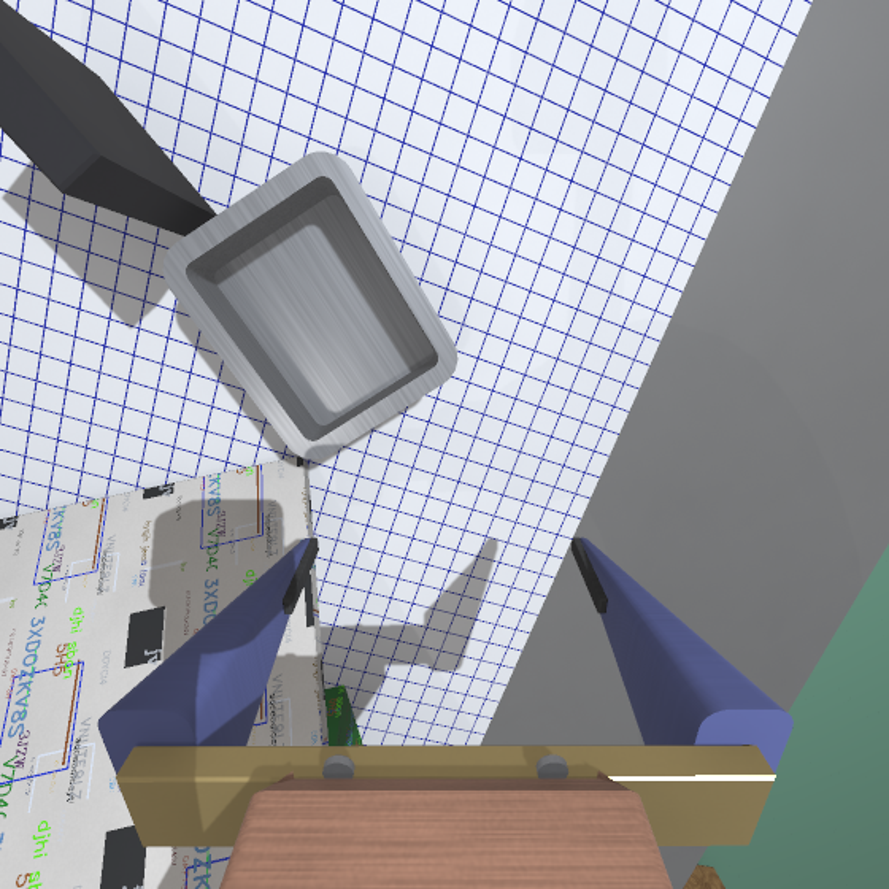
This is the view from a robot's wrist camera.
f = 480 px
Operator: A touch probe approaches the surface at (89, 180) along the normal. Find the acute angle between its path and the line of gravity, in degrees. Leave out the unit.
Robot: 90
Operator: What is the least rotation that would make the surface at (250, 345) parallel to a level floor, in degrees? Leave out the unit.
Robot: 89
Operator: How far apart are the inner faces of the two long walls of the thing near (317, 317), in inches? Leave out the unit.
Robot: 2.1
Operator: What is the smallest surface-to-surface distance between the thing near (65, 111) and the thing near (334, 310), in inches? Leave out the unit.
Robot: 0.3
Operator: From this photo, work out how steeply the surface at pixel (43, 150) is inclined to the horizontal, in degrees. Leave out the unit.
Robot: 0
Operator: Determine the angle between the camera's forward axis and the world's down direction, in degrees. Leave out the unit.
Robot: 16
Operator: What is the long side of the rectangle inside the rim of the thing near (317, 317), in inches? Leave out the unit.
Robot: 2.6
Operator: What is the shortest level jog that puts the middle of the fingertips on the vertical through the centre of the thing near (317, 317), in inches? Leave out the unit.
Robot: 3.1
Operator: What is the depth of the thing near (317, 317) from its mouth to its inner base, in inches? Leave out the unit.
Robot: 0.9
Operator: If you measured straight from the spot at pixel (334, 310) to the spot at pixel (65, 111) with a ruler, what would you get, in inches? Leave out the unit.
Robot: 3.4
